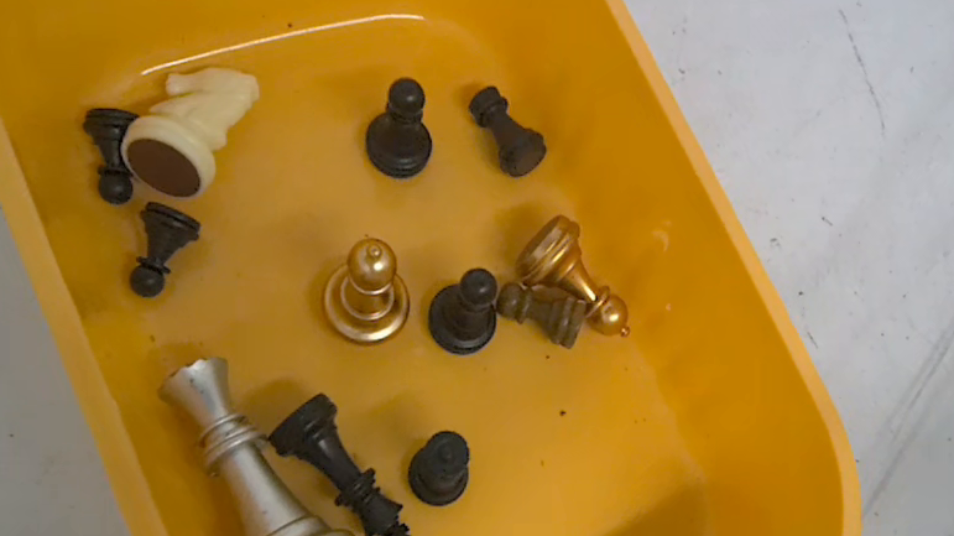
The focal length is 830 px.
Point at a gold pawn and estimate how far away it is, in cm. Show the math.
Position in the image: (366, 301)
Endpoints: (348, 253), (381, 339)
Size in the image = √((381 − 348)² + (339 − 253)²) = 92 px
Real size ≈ 2.6 cm
Depth = focal length × real size / size in the image = 830 × 2.6 / 92 = 23.5 cm
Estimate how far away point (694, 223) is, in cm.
24.1
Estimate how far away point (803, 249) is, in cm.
32.0
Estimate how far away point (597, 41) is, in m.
0.250
